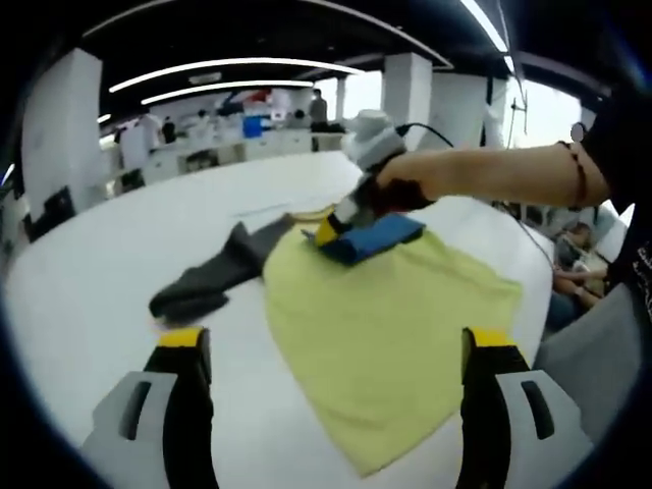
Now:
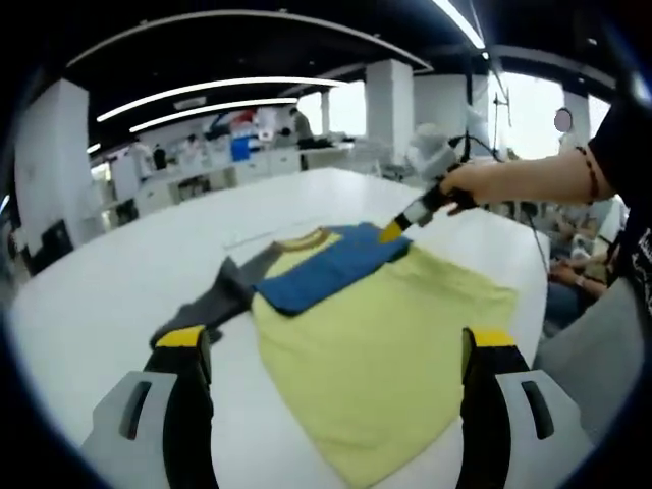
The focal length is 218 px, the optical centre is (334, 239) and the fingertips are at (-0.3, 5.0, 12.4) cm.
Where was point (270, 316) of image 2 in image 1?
[280, 284]
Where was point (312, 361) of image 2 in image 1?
[322, 333]
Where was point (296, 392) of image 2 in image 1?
[303, 364]
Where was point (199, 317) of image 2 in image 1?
[205, 280]
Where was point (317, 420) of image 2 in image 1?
[323, 394]
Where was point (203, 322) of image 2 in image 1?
[209, 286]
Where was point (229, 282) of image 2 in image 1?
[240, 248]
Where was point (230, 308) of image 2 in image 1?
[240, 273]
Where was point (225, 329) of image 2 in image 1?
[233, 294]
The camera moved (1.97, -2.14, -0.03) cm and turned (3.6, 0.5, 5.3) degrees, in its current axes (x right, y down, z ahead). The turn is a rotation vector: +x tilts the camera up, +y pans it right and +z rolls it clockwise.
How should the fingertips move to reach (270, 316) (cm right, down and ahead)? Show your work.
In image 1: (280, 284)
Lens distortion: too large to triangulate
Estimated depth ≈ 26.4 cm
Right of the camera ≈ -8.4 cm
Down from the camera ≈ 10.1 cm
Offset = (right, down, depth) - fingertips = (-8.4, 10.1, 26.4) - (-0.3, 5.0, 12.4) = (-8.1, 5.1, 14.0) cm
Between the fingers? no
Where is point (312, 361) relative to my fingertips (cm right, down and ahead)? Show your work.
In image 1: (322, 333)
Lens distortion: too large to triangulate
Estimated depth ≈ 21.3 cm
Right of the camera ≈ -2.4 cm
Down from the camera ≈ 13.5 cm
Offset = (right, down, depth) - fingertips = (-2.4, 13.5, 21.3) - (-0.3, 5.0, 12.4) = (-2.1, 8.5, 8.9) cm
Between the fingers? no
